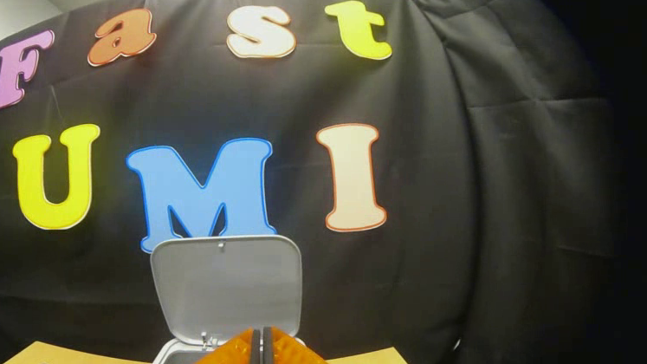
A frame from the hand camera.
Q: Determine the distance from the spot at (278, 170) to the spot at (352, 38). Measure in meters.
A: About 0.497 meters.
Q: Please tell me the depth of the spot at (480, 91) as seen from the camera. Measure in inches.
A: Around 28.6 inches.
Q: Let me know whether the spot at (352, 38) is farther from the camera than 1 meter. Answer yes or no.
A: No.
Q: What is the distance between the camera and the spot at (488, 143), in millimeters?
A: 713 millimeters, roughly.
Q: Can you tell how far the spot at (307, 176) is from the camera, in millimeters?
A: 651 millimeters.
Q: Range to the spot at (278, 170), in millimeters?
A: 632 millimeters from the camera.
